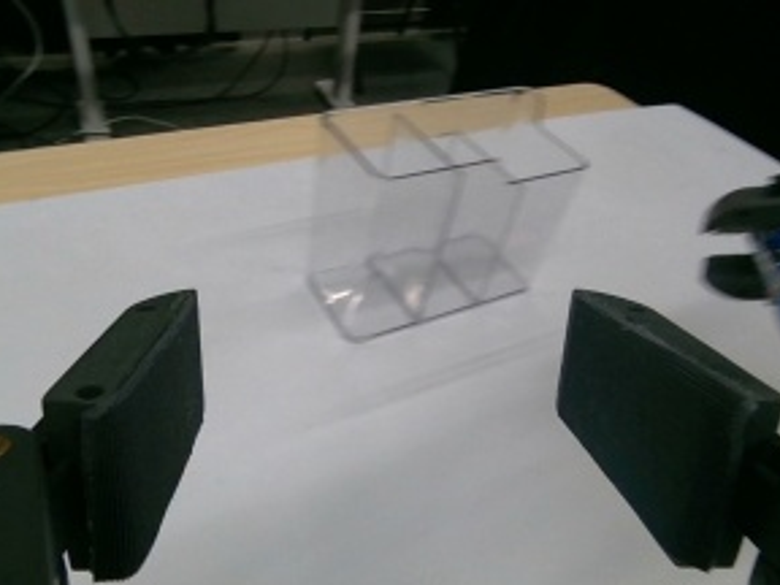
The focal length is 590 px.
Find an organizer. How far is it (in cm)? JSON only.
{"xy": [445, 169], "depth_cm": 25.5}
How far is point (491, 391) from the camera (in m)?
0.301
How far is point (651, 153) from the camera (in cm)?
50.9
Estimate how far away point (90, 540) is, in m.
0.070
